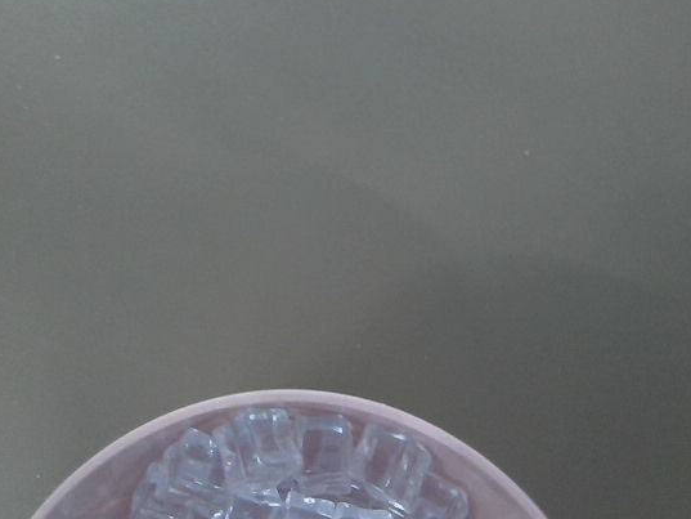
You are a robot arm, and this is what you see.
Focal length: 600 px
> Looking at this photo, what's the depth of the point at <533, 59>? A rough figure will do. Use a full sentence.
Seen from the camera, the point at <533, 59> lies at a depth of 30 centimeters.
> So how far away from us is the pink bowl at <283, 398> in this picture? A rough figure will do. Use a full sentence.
Along the camera's viewing axis, the pink bowl at <283, 398> is 18 centimeters out.
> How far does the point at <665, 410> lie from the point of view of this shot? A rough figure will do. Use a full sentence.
The depth at the point at <665, 410> is 28 centimeters.
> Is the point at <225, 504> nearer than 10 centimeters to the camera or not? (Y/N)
N
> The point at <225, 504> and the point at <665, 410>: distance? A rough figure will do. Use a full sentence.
The direct distance between the point at <225, 504> and the point at <665, 410> works out to 20 centimeters.
